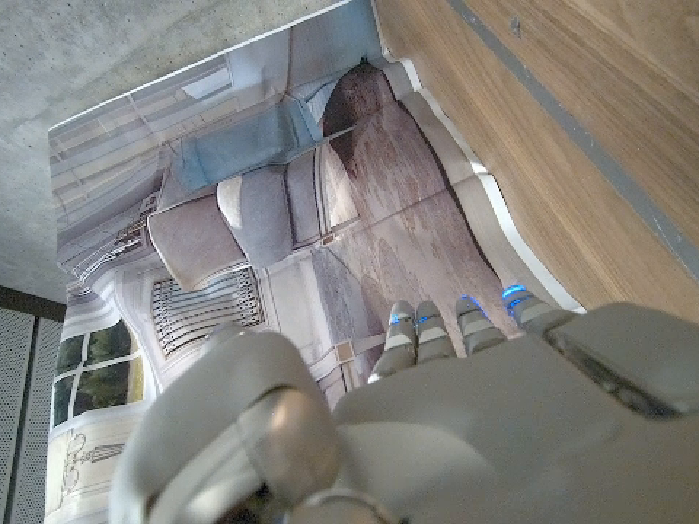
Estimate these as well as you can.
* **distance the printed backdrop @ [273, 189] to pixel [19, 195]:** 938mm.
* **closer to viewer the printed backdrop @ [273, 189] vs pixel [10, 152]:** The printed backdrop @ [273, 189].
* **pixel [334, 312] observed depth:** 485mm.
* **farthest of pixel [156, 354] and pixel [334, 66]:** Pixel [334, 66].
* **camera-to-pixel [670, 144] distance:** 199mm.
